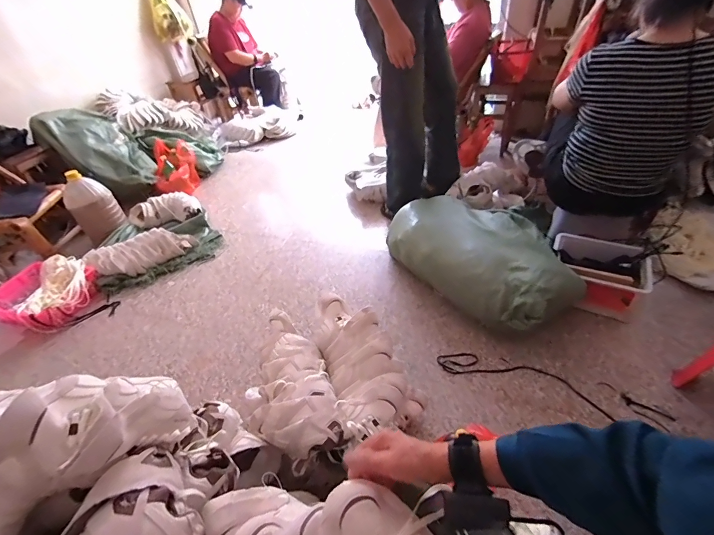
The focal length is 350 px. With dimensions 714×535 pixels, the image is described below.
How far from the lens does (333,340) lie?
3.056 feet

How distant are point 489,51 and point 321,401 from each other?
76.87 inches

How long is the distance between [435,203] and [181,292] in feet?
3.55

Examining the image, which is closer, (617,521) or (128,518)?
(617,521)

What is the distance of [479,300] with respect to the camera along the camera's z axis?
110.5cm

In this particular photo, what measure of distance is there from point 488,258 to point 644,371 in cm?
57.6

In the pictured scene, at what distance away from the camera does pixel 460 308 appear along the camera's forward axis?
1182 mm

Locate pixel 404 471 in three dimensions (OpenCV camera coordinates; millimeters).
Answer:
(57, 245, 419)

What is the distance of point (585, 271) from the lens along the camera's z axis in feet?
3.63

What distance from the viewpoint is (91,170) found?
173.6 cm

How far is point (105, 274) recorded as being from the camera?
142.3 centimetres

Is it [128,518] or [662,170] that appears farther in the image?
[662,170]

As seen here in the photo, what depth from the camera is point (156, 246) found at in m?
1.52

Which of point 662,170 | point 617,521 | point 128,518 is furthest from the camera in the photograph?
point 662,170

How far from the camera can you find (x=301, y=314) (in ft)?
4.35

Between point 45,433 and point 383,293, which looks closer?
point 45,433

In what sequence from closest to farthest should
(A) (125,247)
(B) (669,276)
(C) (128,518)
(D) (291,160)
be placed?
(C) (128,518)
(B) (669,276)
(A) (125,247)
(D) (291,160)

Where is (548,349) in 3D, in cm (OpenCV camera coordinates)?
(62.1, 26.4, 113.1)

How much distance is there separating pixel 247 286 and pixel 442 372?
2.786 ft

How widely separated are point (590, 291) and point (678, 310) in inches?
13.32

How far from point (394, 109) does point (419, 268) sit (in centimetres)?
61.6

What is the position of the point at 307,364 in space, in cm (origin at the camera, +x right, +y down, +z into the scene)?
(-12.0, 23.9, 85.7)

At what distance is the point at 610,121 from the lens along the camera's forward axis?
1.09 m
